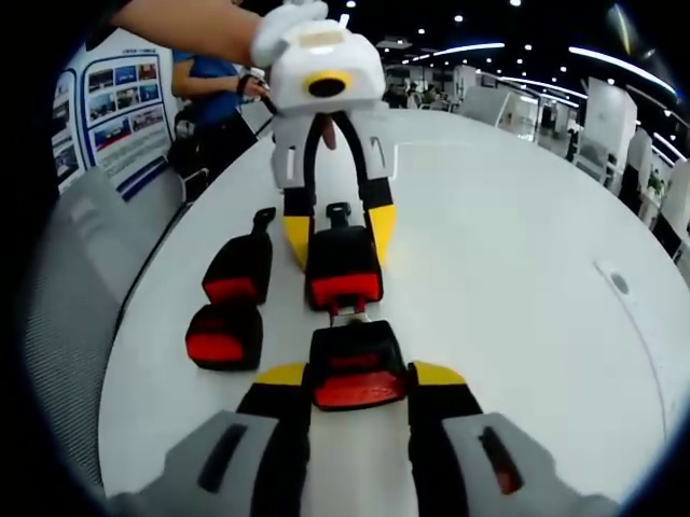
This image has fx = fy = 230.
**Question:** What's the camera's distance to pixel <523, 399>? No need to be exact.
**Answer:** 9 centimeters

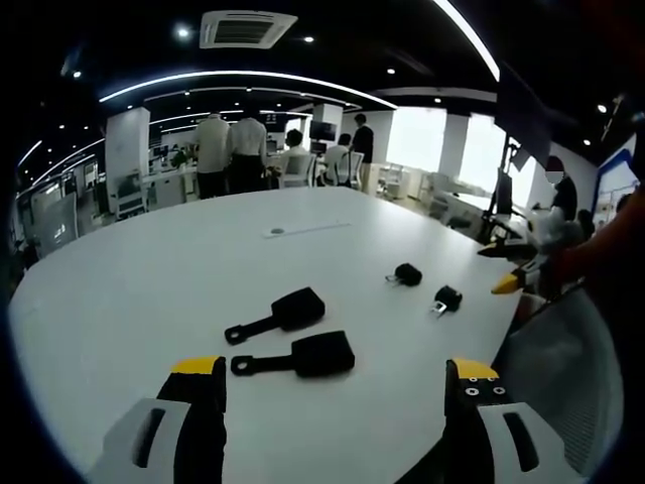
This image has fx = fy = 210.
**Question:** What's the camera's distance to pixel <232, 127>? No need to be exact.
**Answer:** 194 centimeters

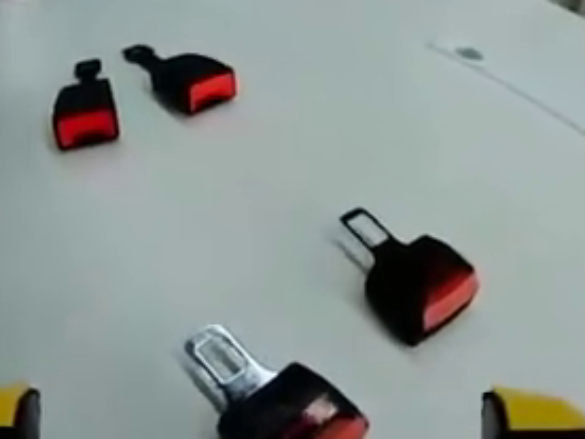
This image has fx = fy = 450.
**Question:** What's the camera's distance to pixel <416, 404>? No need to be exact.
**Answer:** 20 centimeters

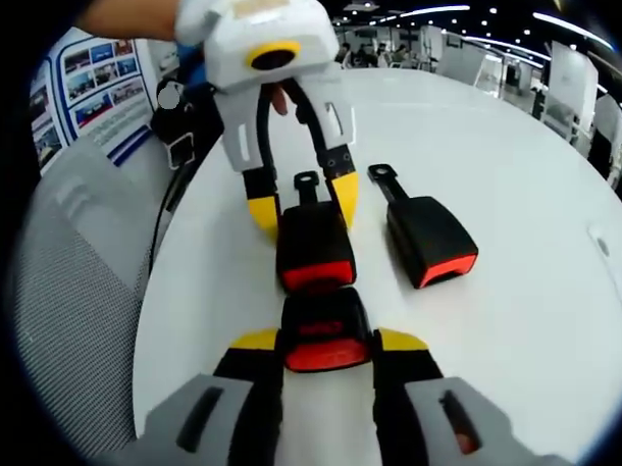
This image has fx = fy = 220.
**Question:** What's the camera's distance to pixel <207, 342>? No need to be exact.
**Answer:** 13 centimeters

